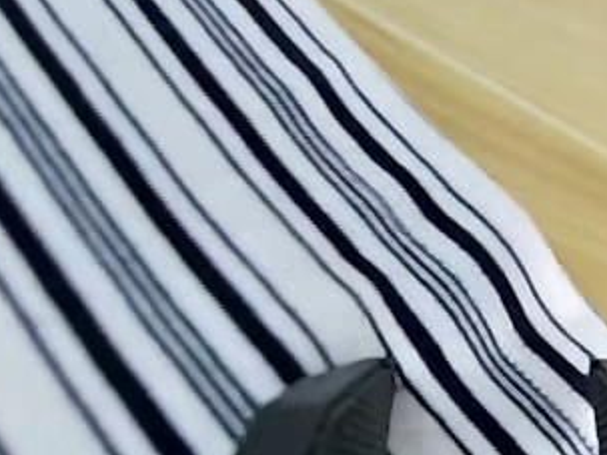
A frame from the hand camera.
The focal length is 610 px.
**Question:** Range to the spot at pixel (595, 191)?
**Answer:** ~135 mm.

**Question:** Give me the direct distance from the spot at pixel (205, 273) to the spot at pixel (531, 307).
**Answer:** ~60 mm.

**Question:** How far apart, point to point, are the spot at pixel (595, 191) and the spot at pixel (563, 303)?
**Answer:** ~36 mm.

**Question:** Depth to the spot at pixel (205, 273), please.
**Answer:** ~110 mm.

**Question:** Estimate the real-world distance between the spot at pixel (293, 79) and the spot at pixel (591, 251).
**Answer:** ~73 mm.

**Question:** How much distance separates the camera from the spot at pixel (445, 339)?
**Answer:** ~108 mm.

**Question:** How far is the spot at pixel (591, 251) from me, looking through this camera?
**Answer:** ~124 mm.

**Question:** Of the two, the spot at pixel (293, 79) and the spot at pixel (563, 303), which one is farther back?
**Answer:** The spot at pixel (293, 79).

